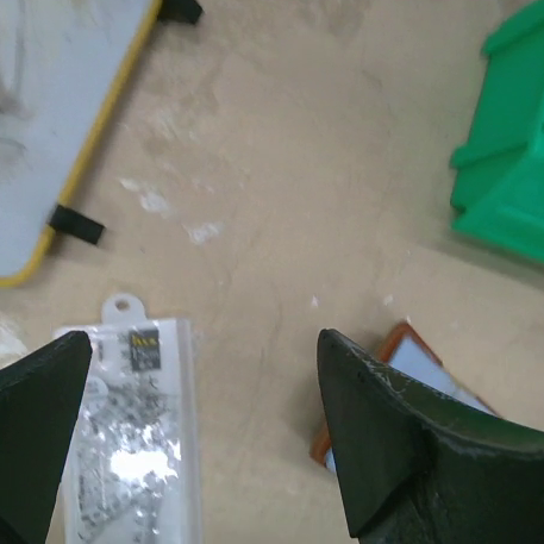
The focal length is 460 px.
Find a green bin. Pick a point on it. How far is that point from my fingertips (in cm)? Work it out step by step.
Where the fingertips would meet: at (201, 340), depth ≈ 14.8 cm
Green bin: at (526, 195), depth ≈ 34.4 cm
Ahead = object depth − fingertip depth = 34.4 − 14.8 = 19.6 cm
Right of the fingertips ≈ 23.3 cm
Down from the fingertips ≈ -7.5 cm
Total distance = √(ahead² + right² + down²) = √(19.6² + 23.3² + (-7.5)²) = 31.4 cm
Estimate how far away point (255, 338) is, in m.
0.30
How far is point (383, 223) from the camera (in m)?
0.32
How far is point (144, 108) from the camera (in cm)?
29.1
